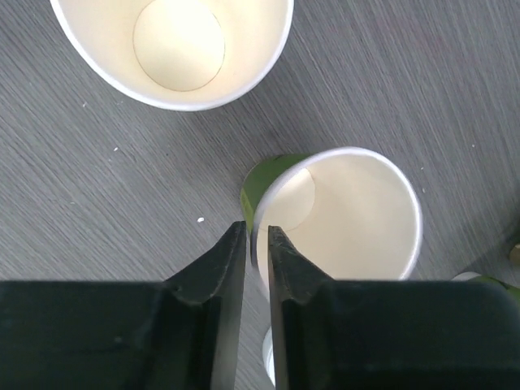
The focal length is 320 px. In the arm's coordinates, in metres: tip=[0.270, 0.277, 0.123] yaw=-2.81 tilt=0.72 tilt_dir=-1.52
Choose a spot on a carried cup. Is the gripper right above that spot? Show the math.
Carried cup: pixel (349, 219)
Where the gripper would land: (225, 192)
Gap right in the picture ≈ 0.069 m
Gap up in the picture ≈ -0.008 m
Picture right, in the arm's axes = (cos(yaw), sin(yaw)) = (cos(-2.81), sin(-2.81)) = (-0.946, -0.326)
Picture up, in the arm's axes = (-sin(yaw), cos(yaw)) = (0.326, -0.946)
Move = gap right * picture right + gap up * picture up = 0.069 * (-0.946, -0.326) + (-0.008) * (0.326, -0.946) = (-0.068, -0.015) m
Goal = tip + move = (0.270, 0.277) + (-0.068, -0.015) = (0.202, 0.262) m
Distance to move = sqrt((-0.068)^2 + (-0.015)^2) = 0.070 m
Lined up (within 0.02 m)? 0.070 >= 0.02, so no
